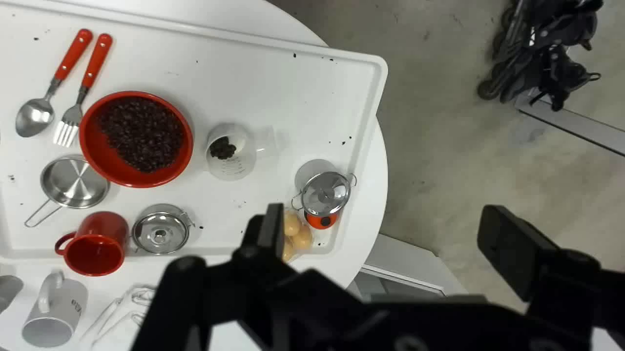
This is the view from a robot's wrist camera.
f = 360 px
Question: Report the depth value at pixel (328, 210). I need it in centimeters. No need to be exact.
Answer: 67 cm.

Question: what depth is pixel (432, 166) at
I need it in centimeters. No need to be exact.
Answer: I'd say 167 cm.

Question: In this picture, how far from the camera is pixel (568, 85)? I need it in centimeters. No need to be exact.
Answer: 136 cm from the camera.

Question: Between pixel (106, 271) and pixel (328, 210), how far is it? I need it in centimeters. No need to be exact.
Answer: 41 cm

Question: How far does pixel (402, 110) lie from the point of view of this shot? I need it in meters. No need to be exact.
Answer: Roughly 1.50 m from the viewpoint.

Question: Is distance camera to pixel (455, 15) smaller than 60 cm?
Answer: No

